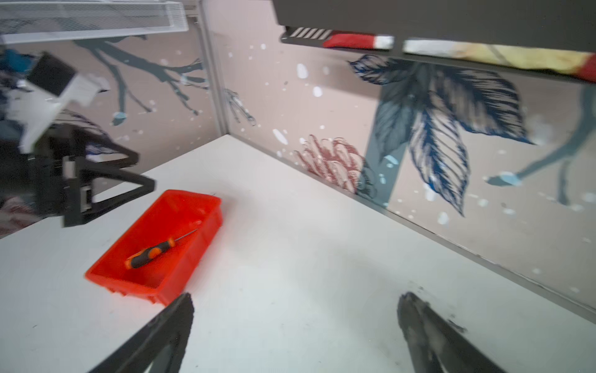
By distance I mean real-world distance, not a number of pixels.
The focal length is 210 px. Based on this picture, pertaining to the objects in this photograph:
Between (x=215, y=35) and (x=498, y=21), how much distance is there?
2.265 feet

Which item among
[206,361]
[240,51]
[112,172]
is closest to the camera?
[112,172]

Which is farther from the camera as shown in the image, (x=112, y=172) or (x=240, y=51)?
(x=240, y=51)

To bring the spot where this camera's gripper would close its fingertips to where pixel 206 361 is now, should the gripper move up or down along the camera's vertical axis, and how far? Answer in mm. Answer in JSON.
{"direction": "down", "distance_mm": 181}

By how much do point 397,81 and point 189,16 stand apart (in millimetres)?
588

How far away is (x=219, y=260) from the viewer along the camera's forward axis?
40.4 centimetres

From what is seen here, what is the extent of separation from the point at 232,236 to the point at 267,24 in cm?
48.5

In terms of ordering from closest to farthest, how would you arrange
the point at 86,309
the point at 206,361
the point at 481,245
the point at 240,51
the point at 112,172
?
the point at 112,172, the point at 206,361, the point at 86,309, the point at 481,245, the point at 240,51

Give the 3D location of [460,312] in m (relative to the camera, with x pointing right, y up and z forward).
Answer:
(0.263, -0.195, 0.336)

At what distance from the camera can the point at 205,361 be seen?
0.951ft

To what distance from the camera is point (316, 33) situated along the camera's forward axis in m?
0.324

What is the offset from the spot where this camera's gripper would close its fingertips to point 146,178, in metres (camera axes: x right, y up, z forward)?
(-0.189, 0.056, 0.169)

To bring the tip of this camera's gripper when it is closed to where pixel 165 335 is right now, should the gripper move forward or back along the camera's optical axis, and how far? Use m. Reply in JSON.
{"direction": "back", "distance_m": 0.020}

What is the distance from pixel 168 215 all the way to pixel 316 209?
1.098ft

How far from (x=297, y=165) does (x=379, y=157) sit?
10.39 inches

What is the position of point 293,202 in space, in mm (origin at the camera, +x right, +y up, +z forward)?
(-10, -44, 521)

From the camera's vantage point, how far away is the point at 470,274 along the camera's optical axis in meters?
0.382

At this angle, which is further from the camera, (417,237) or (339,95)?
(339,95)

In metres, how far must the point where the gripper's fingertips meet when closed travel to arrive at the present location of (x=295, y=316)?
0.279

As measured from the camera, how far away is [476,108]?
1.131ft

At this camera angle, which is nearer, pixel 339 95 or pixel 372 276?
pixel 372 276

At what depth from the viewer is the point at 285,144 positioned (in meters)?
0.669

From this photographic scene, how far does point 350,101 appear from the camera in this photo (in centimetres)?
47.7

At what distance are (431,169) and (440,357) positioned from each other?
0.436 meters

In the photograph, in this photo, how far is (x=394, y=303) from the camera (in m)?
0.346

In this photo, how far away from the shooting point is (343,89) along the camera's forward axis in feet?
1.560

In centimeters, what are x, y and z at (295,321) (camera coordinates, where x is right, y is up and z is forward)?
(-0.2, -20.2, 32.6)
